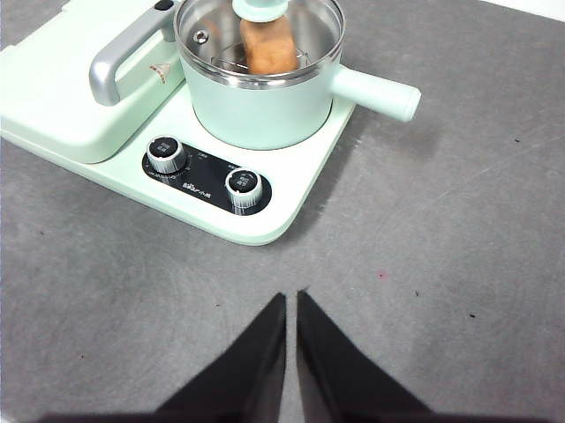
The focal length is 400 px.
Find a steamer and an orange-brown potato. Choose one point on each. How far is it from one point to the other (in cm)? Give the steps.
Steamer: at (266, 100), depth: about 34.5 cm
Orange-brown potato: at (269, 48), depth: about 36.4 cm
Offset across the image: about 5.2 cm
Depth offset = 36.4 - 34.5 = 1.9 cm
Total distance = sqrt(offset across the image^2 + depth offset^2) = sqrt(5.2^2 + 1.9^2) = 5.5 cm
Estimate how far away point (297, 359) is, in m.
0.115
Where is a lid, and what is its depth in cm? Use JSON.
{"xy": [305, 26], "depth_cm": 38.9}
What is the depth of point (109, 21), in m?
0.452
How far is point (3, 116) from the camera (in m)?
0.379
